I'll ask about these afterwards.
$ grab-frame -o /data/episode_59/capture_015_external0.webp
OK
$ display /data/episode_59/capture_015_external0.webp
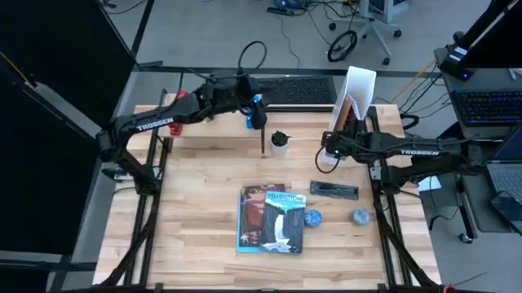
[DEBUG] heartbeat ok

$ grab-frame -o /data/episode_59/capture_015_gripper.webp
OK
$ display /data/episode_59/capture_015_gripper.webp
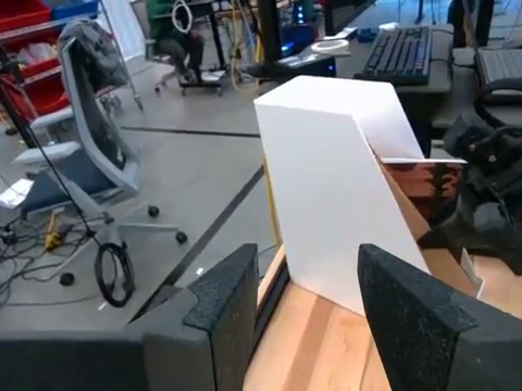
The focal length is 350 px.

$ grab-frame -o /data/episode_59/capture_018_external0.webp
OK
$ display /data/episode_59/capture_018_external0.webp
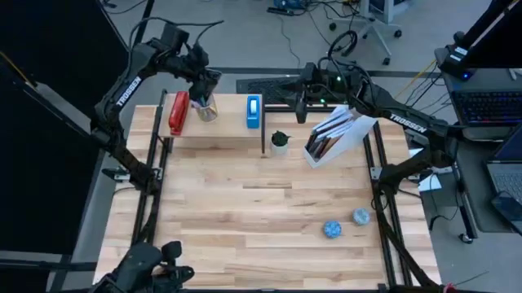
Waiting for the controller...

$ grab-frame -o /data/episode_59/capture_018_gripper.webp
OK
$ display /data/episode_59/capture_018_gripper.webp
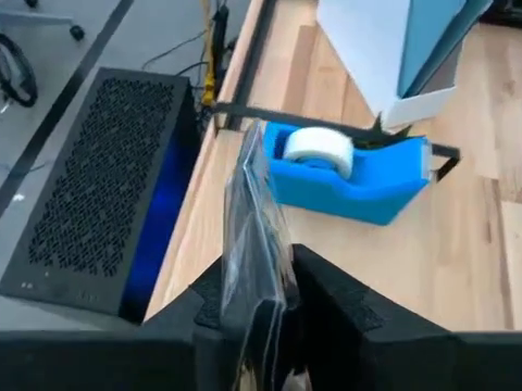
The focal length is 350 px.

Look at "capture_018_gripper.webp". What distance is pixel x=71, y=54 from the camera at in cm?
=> 168.9
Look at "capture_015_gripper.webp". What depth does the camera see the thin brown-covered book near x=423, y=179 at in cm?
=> 35.6
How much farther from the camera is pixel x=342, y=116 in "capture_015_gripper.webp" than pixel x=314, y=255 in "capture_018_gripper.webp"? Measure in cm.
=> 24.7
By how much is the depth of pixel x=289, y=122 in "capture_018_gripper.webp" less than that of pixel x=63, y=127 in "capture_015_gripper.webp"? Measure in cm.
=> 152.5
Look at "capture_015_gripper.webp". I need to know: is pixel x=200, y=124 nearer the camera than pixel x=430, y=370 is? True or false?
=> false
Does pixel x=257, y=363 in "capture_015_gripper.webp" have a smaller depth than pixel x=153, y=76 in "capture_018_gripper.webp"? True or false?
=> true
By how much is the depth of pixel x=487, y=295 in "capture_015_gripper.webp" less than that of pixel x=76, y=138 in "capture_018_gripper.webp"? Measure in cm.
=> 31.9
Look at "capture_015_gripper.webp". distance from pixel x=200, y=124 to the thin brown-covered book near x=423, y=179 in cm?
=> 337.9
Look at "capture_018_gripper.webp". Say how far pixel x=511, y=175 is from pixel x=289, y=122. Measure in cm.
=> 38.2
